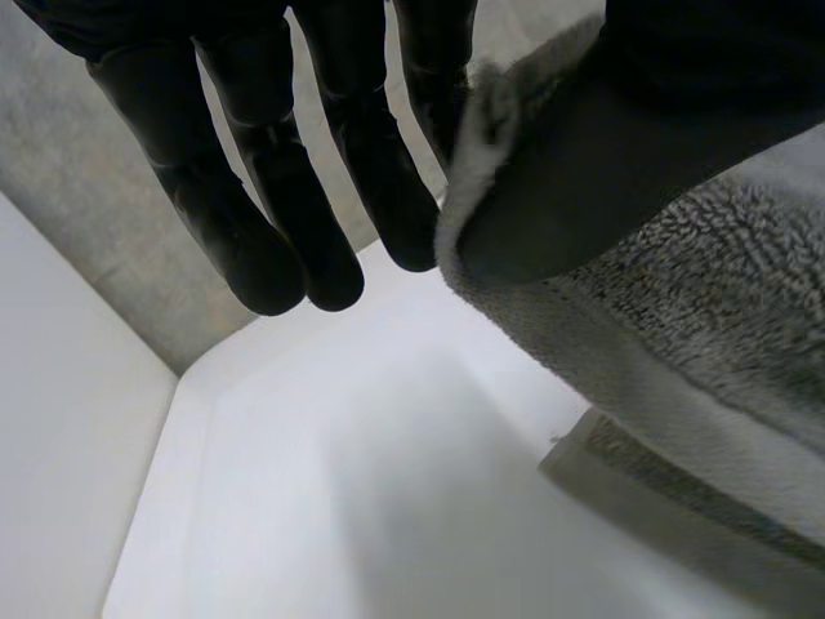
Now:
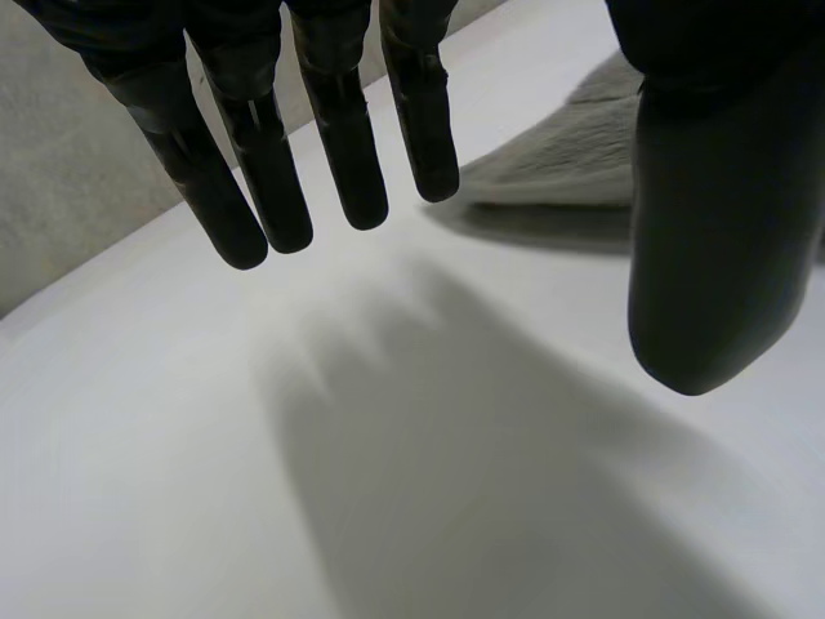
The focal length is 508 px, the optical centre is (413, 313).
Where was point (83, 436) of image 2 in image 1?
[354, 534]
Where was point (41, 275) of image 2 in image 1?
[220, 328]
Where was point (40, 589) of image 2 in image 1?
out of view
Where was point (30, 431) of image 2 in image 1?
[276, 513]
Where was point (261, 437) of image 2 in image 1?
[644, 590]
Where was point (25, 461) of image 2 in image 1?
[285, 550]
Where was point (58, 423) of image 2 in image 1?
[311, 510]
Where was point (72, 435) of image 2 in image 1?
[338, 529]
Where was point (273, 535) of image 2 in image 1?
out of view
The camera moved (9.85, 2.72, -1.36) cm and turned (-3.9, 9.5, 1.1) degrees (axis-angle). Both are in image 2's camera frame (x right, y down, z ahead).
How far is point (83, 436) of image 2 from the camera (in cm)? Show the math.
In image 1: (354, 534)
Lens distortion: small
With the camera's turn undone = (354, 534) rotated by (3.9, -9.5, -1.1) degrees = (273, 502)
Disparity in x = 273 − 83 = 190 px
Pixels from centre = 273 − 413 = -140 px
Depth = (focal length × move right − pixels from centre × move ahead) / disparity = (508 × 9.85 − (-140) × (-1.36)) / 190 = (5003.8 − 190.4) / 190 = 4813.4 / 190 = 25.3 cm
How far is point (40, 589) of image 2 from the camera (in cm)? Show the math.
In image 1: out of view, so can't triangulate
Depth by eye ≈ 17.6 cm
